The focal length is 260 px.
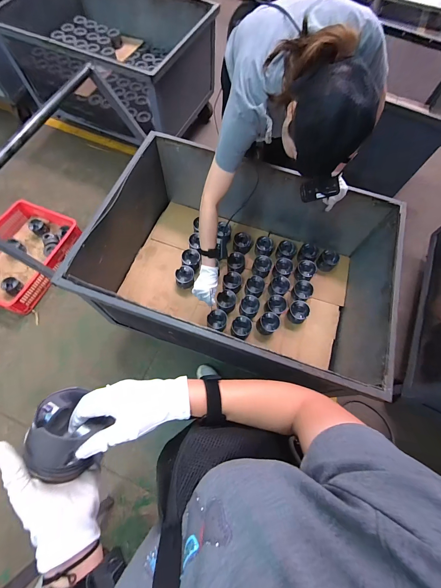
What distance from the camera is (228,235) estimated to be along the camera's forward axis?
51.58 inches

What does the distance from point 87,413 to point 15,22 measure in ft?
7.922

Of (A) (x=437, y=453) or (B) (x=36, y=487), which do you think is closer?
(B) (x=36, y=487)

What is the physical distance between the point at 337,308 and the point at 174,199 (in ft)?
3.325

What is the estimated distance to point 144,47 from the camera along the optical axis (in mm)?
1809

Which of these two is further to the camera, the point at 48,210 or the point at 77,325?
the point at 48,210

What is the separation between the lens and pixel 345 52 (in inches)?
19.90

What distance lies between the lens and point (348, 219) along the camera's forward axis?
116.7 centimetres

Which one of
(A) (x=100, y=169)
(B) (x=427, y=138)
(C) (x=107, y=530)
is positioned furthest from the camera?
(A) (x=100, y=169)

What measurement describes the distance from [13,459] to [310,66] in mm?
789

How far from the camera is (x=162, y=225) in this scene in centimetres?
138.1

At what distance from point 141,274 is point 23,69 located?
163.3 centimetres

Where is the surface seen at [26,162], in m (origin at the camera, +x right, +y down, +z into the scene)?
(-1.322, -0.898, 1.787)

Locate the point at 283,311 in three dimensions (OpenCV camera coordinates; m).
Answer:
(0.289, 0.078, 1.202)

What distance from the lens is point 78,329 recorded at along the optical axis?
4.577ft

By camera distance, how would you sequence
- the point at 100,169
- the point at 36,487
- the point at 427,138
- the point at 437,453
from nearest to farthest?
the point at 36,487 → the point at 427,138 → the point at 437,453 → the point at 100,169

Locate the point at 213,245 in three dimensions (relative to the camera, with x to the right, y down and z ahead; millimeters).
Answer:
(-24, -173, 929)

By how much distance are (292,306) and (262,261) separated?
0.816 feet

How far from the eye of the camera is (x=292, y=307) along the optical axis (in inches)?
46.69

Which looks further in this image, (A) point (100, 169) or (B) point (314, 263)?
(A) point (100, 169)

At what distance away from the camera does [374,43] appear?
1.906ft

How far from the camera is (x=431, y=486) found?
0.595ft

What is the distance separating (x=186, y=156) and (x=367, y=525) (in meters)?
1.266
